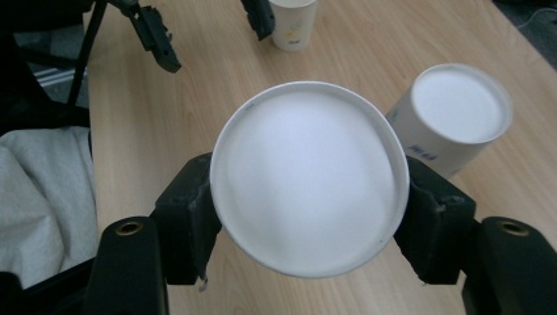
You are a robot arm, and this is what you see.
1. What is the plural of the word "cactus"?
Cacti or cactuses
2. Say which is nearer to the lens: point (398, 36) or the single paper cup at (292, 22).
The single paper cup at (292, 22).
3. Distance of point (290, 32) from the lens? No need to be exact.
363 millimeters.
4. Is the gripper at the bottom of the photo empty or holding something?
It is holding something between its two jaws.
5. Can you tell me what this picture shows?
A black gripper holds a white paper cup above a light wooden table, with two more paper cups nearby and a grey cloth off to the left.
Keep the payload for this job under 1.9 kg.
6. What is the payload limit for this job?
The payload limit is 1.9 kg.
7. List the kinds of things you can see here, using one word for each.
Cups, table, gripper, cloth
